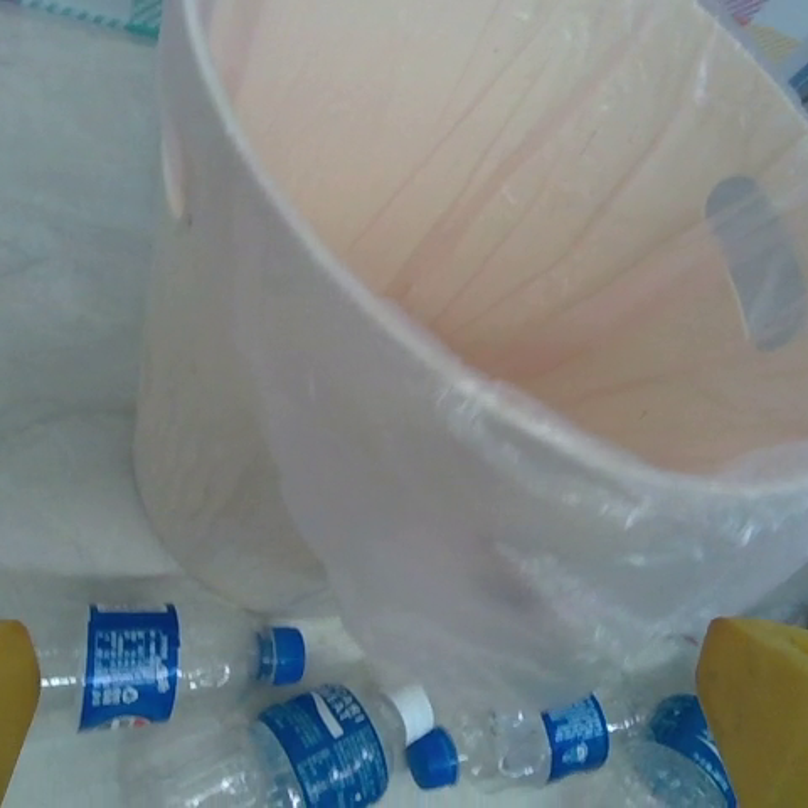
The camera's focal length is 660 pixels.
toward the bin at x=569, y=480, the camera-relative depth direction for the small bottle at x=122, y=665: closer
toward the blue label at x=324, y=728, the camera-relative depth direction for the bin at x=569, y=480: farther
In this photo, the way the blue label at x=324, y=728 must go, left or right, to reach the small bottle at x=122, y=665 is left.
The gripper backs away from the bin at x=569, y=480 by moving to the left.
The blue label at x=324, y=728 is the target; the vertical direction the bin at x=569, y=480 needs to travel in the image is down.
